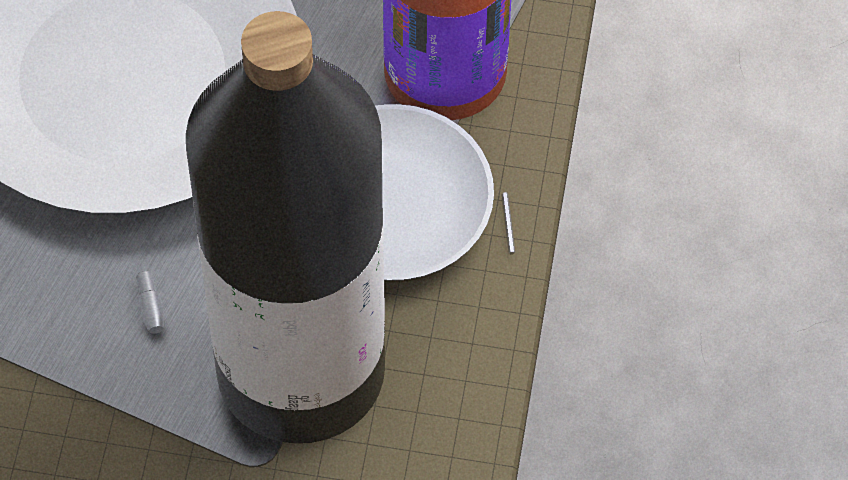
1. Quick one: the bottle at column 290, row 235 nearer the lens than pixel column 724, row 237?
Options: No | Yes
Yes
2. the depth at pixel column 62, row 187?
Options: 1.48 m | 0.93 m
1.48 m
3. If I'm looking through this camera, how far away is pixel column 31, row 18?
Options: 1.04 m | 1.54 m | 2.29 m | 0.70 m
1.54 m
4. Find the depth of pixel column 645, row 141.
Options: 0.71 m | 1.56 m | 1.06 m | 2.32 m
2.32 m
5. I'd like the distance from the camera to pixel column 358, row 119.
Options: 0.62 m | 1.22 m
1.22 m
